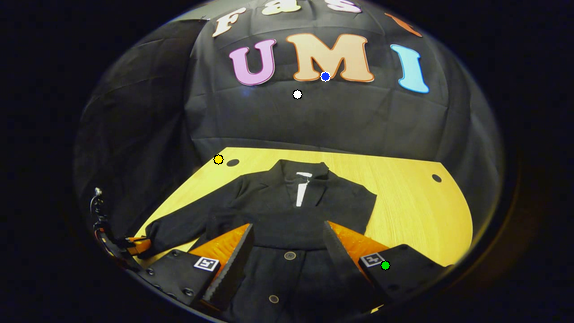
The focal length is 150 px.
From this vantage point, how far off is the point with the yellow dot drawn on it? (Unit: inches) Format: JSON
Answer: {"result_in": 24.5}
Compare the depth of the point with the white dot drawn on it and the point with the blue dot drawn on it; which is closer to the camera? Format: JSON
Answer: {"result": "point with the blue dot drawn on it"}
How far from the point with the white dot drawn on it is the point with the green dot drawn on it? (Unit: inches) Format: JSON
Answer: {"result_in": 28.2}
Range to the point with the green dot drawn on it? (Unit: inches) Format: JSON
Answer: {"result_in": 2.1}
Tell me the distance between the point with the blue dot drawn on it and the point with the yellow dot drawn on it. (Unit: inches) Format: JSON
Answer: {"result_in": 25.1}
